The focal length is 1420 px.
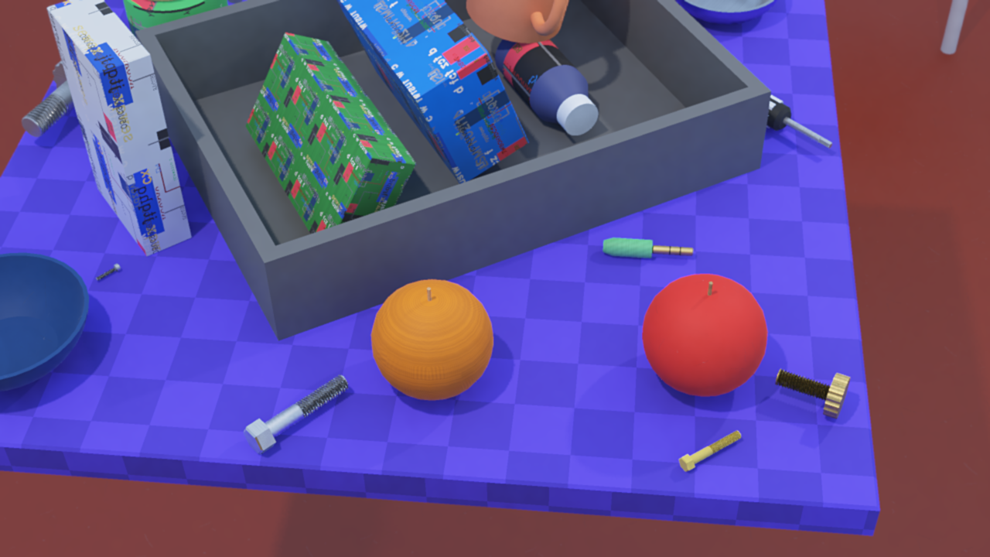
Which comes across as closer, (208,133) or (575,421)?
(575,421)

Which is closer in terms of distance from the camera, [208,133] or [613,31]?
[208,133]

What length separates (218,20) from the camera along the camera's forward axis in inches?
44.84

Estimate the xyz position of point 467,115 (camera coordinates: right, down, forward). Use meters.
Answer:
(-0.020, -0.121, 1.050)

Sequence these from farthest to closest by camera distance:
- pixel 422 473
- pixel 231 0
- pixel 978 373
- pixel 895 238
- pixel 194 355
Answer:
pixel 895 238 → pixel 978 373 → pixel 231 0 → pixel 194 355 → pixel 422 473

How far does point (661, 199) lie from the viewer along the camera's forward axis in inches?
42.38

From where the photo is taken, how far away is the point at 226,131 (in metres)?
1.148

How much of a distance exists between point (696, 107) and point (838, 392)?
0.825 feet

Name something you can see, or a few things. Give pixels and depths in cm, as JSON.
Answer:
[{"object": "bolt", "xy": [292, 415], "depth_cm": 91.7}, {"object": "plug", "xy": [641, 248], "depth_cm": 102.8}]

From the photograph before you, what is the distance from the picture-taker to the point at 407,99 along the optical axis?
108.0cm

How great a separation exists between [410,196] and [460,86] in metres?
0.104

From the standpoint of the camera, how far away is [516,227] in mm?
1021

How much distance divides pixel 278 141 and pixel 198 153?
2.70 inches

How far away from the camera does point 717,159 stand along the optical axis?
1077mm

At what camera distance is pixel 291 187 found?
1.057 metres

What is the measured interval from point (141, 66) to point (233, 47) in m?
0.222

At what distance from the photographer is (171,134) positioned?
3.707 feet

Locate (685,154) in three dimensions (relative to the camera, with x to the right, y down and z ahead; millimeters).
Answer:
(142, -93, 1056)
